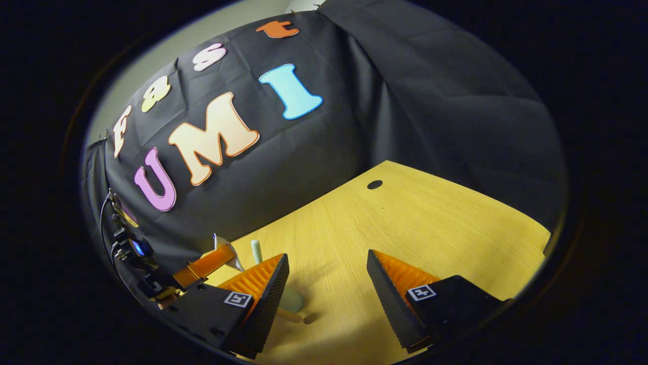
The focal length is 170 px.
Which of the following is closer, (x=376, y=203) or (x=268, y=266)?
(x=268, y=266)

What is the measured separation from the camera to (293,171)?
593 millimetres

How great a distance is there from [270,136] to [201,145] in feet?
0.98

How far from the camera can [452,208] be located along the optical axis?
24.5 centimetres

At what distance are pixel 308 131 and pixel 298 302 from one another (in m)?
0.57

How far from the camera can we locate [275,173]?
58.4 centimetres

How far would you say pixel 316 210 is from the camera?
52.5 centimetres

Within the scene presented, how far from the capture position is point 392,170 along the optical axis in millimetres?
514

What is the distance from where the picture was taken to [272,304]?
8.0 centimetres

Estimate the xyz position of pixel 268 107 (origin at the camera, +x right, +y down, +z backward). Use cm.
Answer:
(-21.1, -34.1, -52.4)

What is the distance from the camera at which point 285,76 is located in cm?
49.2

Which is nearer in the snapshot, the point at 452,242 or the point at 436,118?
the point at 452,242

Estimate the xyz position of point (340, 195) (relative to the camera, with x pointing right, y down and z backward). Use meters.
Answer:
(0.054, 0.032, -0.534)

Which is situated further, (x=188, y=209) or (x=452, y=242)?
(x=188, y=209)

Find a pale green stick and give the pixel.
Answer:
[256, 252]

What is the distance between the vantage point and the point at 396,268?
0.338 ft

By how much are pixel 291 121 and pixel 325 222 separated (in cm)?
41.6

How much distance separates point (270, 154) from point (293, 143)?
96 millimetres
